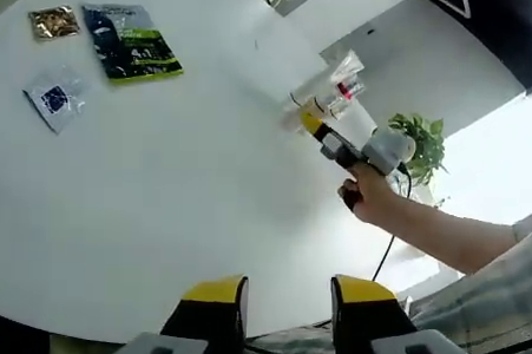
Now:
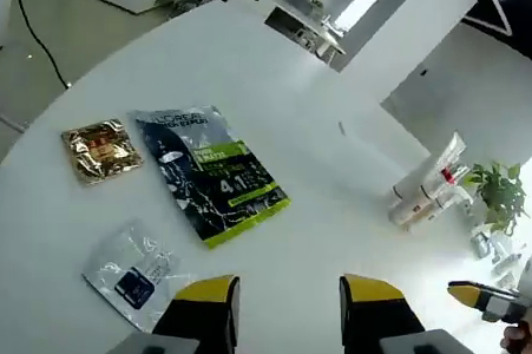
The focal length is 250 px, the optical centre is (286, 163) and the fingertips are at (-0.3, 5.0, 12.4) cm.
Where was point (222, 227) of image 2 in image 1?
[125, 74]
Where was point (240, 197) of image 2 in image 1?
[144, 60]
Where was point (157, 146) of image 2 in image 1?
[93, 24]
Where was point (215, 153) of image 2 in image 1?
[134, 33]
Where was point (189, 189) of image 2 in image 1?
[108, 49]
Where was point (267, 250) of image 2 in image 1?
[156, 98]
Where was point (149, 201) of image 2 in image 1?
[79, 54]
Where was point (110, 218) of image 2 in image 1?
[50, 61]
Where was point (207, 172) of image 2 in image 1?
[124, 43]
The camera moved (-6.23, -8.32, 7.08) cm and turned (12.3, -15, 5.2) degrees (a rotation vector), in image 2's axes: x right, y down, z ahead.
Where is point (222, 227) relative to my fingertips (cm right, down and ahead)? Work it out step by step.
Same point in image 1: (125, 74)
Lens distortion: too large to triangulate
Estimated depth ~ 20.2 cm
Right of the camera ~ -5.4 cm
Down from the camera ~ 5.4 cm
From the fingertips = (right, down, depth) - fingertips = (-5.4, 5.4, 20.2) - (-0.3, 5.0, 12.4) = (-5.1, 0.4, 7.8) cm
If I closed now, would that point be between the fingertips? no
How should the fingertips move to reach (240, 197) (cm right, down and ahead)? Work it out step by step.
Same point in image 1: (144, 60)
Lens distortion: too large to triangulate
Estimated depth ~ 23.5 cm
Right of the camera = (x - centre x) * depth / focal length = (240 - 286) * 23.5 / 250 = -4.3 cm
Down from the camera = (y - centre y) * depth / focal length = (197 - 163) * 23.5 / 250 = 3.2 cm
From the fingertips = (right, down, depth) - fingertips = (-4.3, 3.2, 23.5) - (-0.3, 5.0, 12.4) = (-4.0, -1.8, 11.1) cm
If I closed now, would that point be between the fingertips? no
